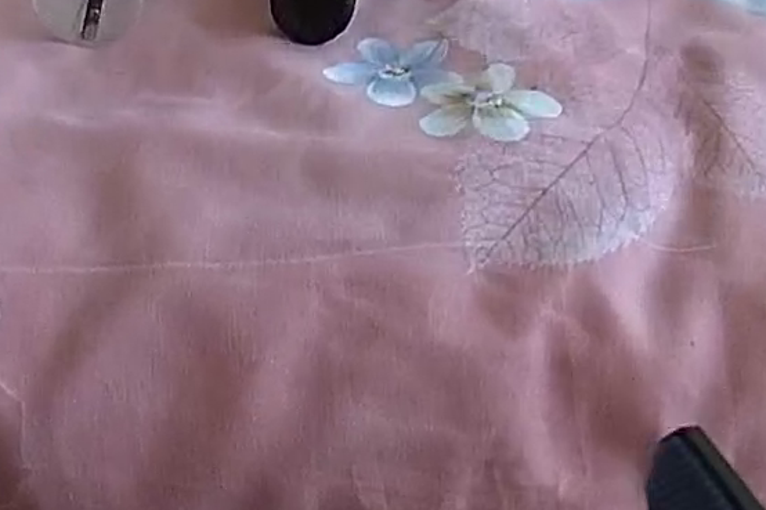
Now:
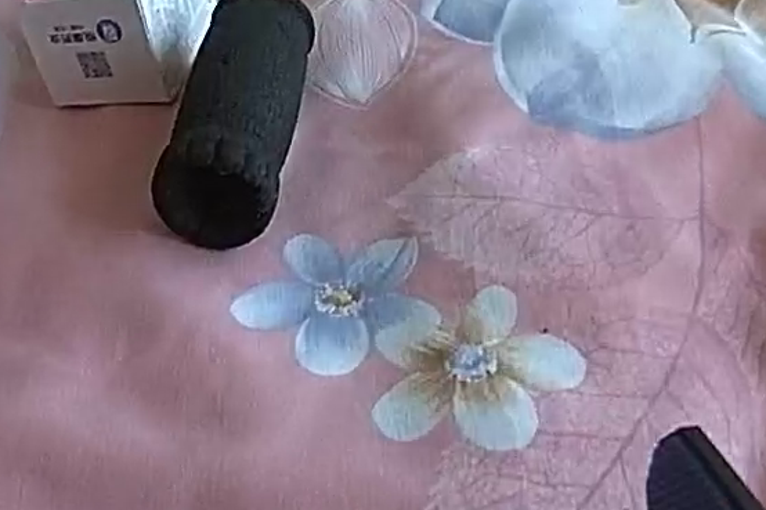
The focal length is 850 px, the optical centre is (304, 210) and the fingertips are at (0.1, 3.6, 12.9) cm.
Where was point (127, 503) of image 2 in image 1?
[256, 167]
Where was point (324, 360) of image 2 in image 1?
[386, 99]
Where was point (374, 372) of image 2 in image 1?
[419, 105]
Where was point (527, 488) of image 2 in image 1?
[522, 162]
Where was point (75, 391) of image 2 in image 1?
[217, 114]
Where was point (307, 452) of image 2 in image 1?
[377, 139]
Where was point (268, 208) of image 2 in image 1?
[347, 18]
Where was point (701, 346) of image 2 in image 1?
[643, 107]
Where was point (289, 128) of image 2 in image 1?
out of view
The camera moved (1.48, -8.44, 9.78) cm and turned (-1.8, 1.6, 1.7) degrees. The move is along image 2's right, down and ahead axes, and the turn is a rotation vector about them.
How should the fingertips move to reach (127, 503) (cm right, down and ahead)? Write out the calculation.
Same point in image 1: (256, 167)
Lens distortion: large, but it has little effect on this depth
Without the rotation = (256, 167) rotated by (1.8, -1.6, -1.7) degrees = (230, 142)
Parallax in y = 142 - 503 = -361 px
Pixels from centre = 142 - 210 = -68 px
Depth = (focal length * move down - pixels from centre * move ahead) / parallax = (850 * (-8.44) - (-68) * 9.78) / (-361) = (-7174 - (-665.04)) / (-361) = -6508.96 / (-361) = 18.0 cm
Right of the camera ~ -4.0 cm
Down from the camera ~ 6.6 cm
Offset = (right, down, depth) - fingertips = (-4.0, 6.6, 18.0) - (0.1, 3.6, 12.9) = (-4.1, 3.0, 5.1) cm
Between the fingers? no
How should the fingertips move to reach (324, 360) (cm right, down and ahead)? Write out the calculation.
Same point in image 1: (386, 99)
Lens distortion: small
Without the rotation = (386, 99) rotated by (1.8, -1.6, -1.7) degrees = (359, 70)
Parallax in y = 70 - 360 = -290 px
Pixels from centre = 70 - 210 = -140 px
Depth = (focal length * move down - pixels from centre * move ahead) / parallax = (850 * (-8.44) - (-140) * 9.78) / (-290) = (-7174 - (-1369.2)) / (-290) = -5804.8 / (-290) = 20.0 cm
Right of the camera = (x - centre x) * depth / focal length = (324 - 304) * 20.0 / 850 = 0.5 cm
Down from the camera = (y - centre y) * depth / focal length = (360 - 210) * 20.0 / 850 = 3.5 cm
Offset = (right, down, depth) - fingertips = (0.5, 3.5, 20.0) - (0.1, 3.6, 12.9) = (0.4, -0.1, 7.1) cm
Between the fingers? no
